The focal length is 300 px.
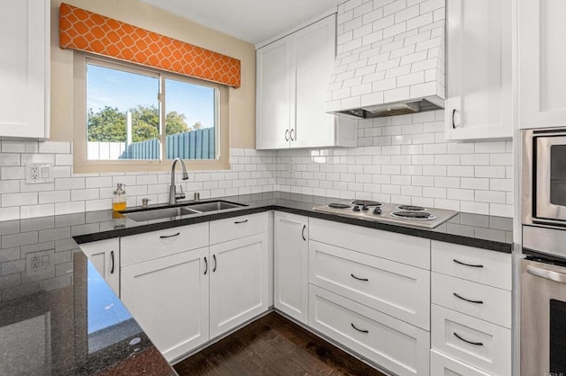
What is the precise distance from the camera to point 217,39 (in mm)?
2781

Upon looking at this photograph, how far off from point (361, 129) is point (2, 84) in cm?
231

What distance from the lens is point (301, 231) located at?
227cm

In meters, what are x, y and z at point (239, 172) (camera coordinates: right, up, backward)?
(-0.44, 0.16, -3.02)

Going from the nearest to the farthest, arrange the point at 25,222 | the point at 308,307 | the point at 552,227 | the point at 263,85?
the point at 552,227
the point at 25,222
the point at 308,307
the point at 263,85

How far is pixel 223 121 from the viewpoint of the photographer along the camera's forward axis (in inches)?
116

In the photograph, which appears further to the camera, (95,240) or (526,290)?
(95,240)

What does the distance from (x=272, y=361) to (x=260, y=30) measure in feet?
8.85

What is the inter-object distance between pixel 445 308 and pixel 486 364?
0.93ft

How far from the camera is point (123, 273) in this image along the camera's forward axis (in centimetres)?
166

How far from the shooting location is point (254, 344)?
2129 mm

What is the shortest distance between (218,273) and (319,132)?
1.35m

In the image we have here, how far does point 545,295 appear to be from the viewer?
4.05 feet

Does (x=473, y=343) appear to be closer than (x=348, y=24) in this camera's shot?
Yes

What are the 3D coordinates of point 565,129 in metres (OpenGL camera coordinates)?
(1.13, 0.23, -1.21)

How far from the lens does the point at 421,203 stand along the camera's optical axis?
2.23 meters

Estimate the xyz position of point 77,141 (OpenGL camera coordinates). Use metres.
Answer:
(-1.42, 0.32, -2.08)

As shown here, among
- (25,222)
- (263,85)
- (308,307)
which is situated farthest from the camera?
(263,85)

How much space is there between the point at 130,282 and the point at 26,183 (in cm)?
92

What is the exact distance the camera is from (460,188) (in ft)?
6.67

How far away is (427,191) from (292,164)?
1.37 meters

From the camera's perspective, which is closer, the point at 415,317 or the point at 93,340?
the point at 93,340

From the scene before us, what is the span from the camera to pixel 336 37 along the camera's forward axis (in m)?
2.37
